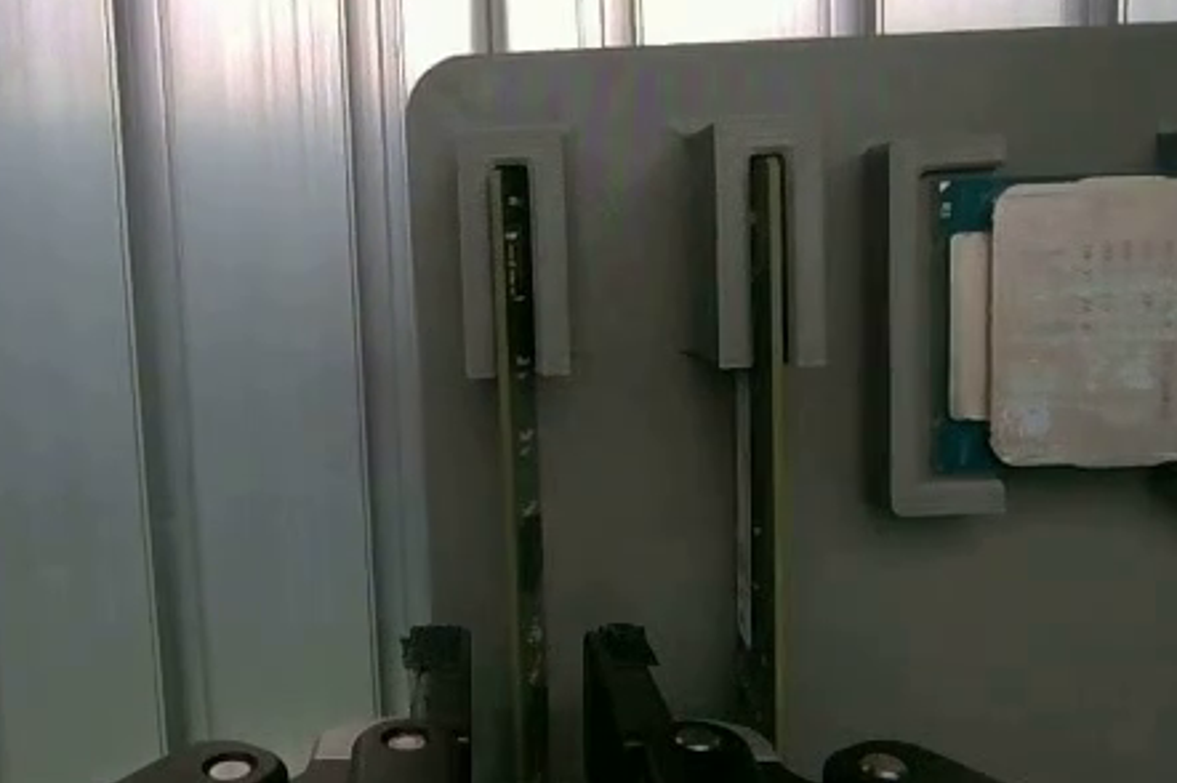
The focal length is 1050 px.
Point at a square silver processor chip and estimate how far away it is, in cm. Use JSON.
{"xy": [1122, 272], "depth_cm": 15.3}
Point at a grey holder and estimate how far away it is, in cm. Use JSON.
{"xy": [720, 150], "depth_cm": 14.7}
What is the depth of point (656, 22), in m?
0.173
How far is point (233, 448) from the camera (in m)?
0.183
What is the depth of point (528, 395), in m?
0.162
